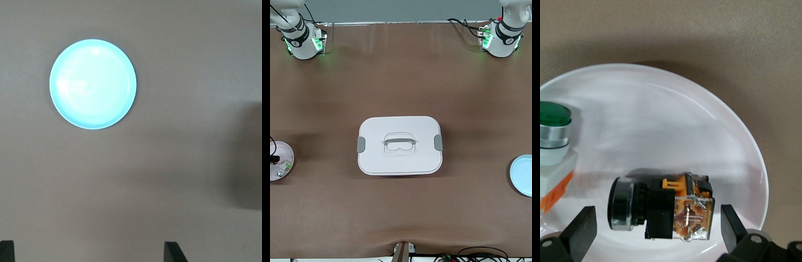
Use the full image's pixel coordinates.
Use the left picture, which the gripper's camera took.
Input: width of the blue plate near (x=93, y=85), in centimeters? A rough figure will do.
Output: My estimate is 19 centimeters.
